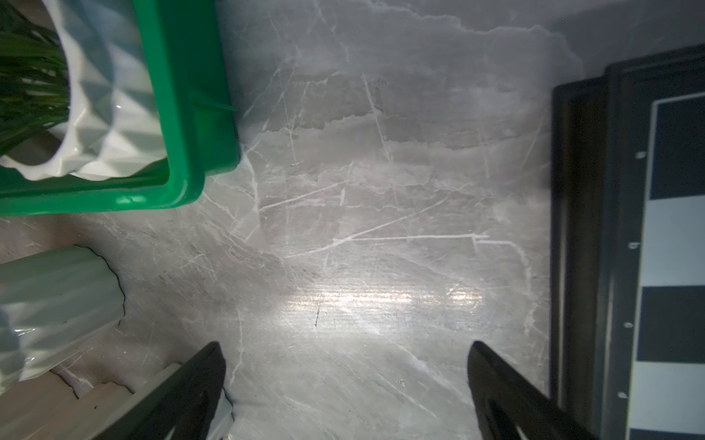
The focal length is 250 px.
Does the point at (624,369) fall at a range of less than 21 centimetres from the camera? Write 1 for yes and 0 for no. 1
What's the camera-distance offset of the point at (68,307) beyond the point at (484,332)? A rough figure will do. 4 centimetres
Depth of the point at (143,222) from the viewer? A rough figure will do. 22 centimetres
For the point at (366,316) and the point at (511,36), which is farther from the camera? the point at (366,316)
